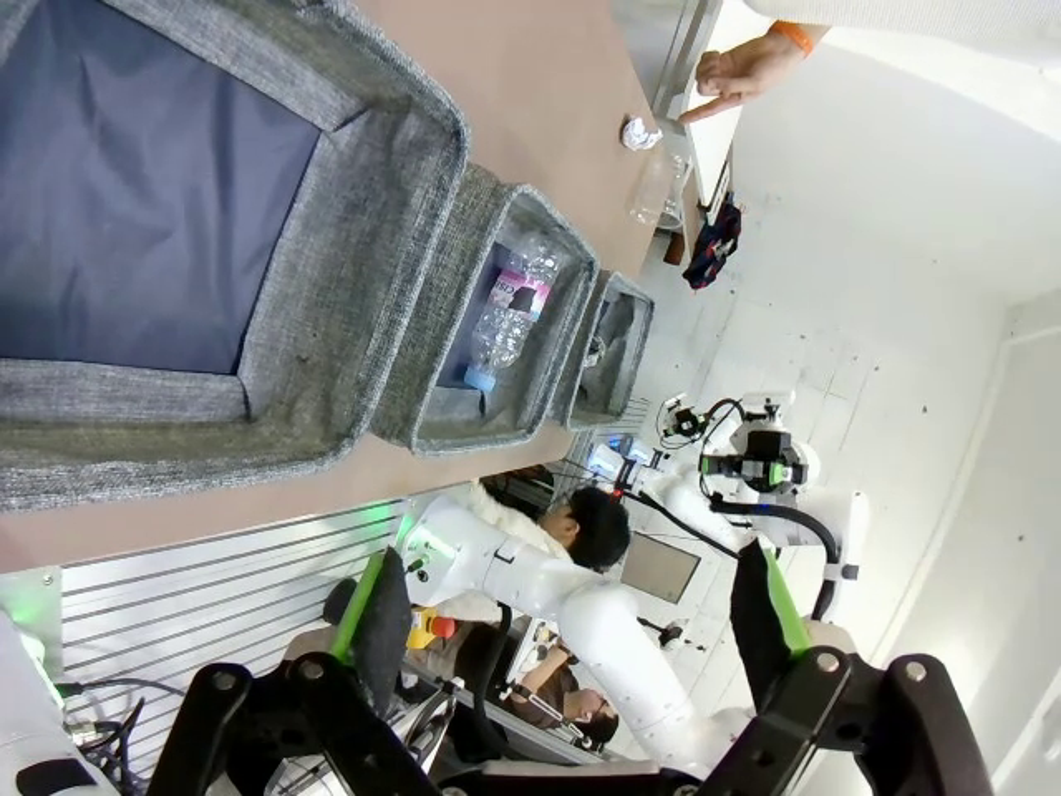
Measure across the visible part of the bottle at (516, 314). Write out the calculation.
Physical size ≈ 5.1 cm
Edge pixels: (488, 301), (533, 323)
Size in pixels = sqrt((533 - 488)^2 + (323 - 301)^2) = 50 px
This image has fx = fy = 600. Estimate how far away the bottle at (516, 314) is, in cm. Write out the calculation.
Depth = focal length * physical size / size in pixels = 600 * 5.1 / 50 = 61.2 cm
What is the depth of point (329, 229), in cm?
35.2
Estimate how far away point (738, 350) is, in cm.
356.3
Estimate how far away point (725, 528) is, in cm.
198.5
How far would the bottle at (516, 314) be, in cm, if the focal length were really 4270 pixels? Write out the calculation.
Depth = focal length * physical size / size in pixels = 4270 * 5.1 / 50 = 435.5 cm
